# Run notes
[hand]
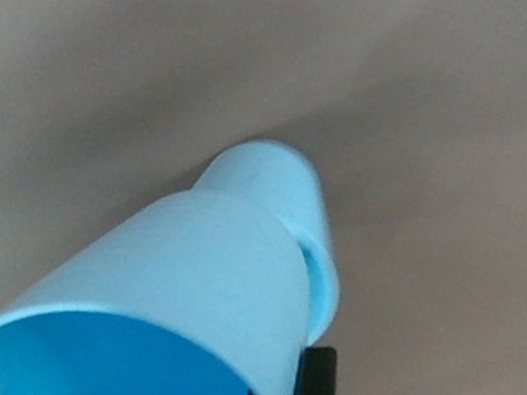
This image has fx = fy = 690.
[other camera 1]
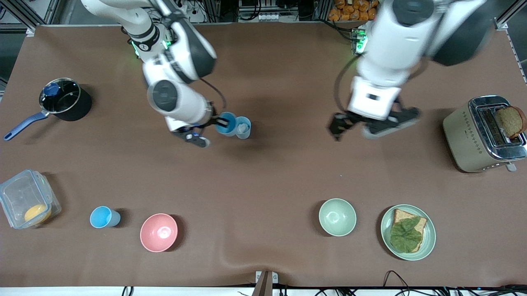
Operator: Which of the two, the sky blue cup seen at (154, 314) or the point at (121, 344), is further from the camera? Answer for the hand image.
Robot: point at (121, 344)
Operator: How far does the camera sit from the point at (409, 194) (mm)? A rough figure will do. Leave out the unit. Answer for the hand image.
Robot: 340
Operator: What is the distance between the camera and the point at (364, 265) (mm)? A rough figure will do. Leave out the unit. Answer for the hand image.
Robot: 363
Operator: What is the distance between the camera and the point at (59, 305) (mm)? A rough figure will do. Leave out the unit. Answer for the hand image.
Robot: 131
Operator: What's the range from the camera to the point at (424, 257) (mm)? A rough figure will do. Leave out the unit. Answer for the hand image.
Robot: 357
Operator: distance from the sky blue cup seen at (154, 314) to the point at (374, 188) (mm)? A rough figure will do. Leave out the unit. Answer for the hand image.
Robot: 226
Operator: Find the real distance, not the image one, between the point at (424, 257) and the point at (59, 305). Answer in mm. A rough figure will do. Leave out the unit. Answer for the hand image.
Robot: 257
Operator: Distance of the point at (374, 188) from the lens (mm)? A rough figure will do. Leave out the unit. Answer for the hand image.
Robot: 340
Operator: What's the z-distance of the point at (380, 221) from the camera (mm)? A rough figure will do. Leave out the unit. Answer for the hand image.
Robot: 349
